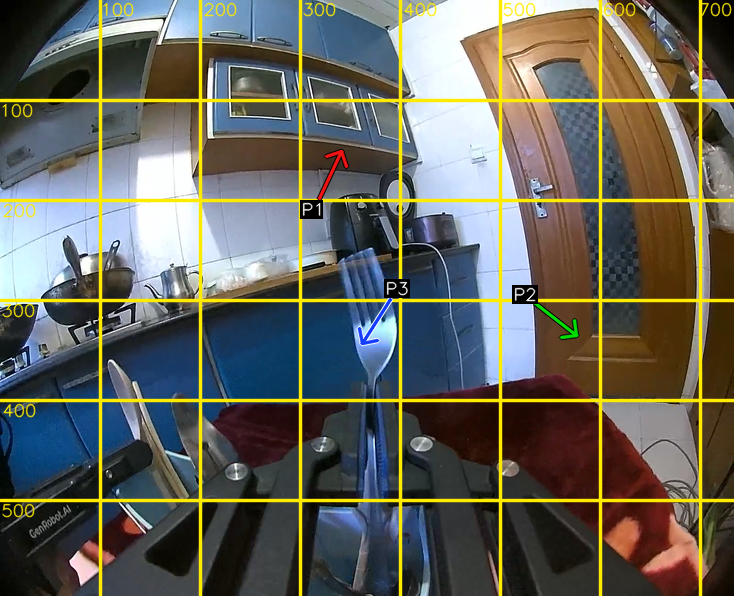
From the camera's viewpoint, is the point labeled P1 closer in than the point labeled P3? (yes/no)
no
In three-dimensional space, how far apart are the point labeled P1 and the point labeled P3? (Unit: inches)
48.2 inches
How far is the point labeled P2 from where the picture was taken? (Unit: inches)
40.5 inches
